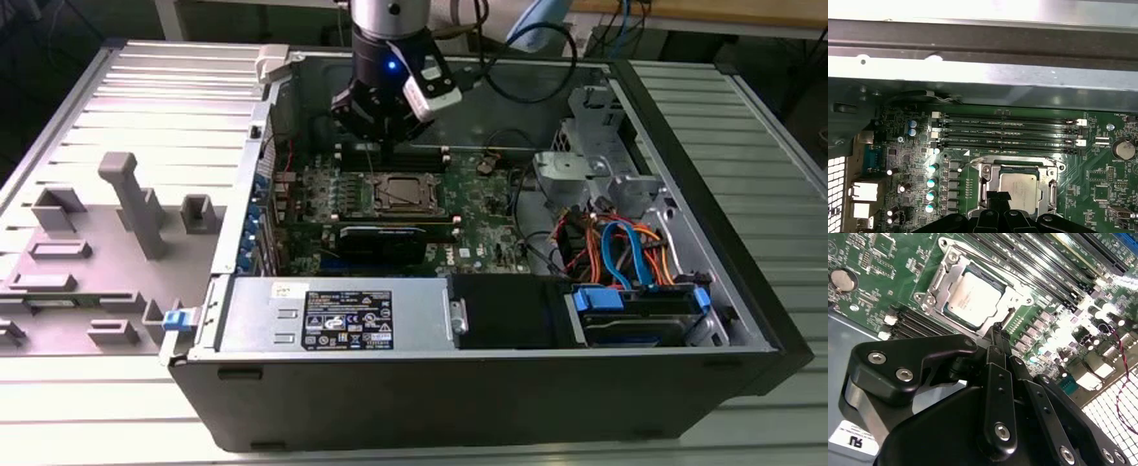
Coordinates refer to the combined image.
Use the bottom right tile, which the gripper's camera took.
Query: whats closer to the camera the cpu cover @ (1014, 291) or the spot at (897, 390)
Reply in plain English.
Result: Weighing the cpu cover @ (1014, 291) against the spot at (897, 390) for camera distance, the nearer is the spot at (897, 390).
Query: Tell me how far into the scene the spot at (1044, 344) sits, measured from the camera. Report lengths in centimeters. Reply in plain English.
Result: The spot at (1044, 344) appears at a camera distance of 21.5 centimetres.
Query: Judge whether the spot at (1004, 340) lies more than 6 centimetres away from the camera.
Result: yes
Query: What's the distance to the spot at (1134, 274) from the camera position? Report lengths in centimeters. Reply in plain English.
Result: The z-distance from the camera to the spot at (1134, 274) is 17.7 centimetres.
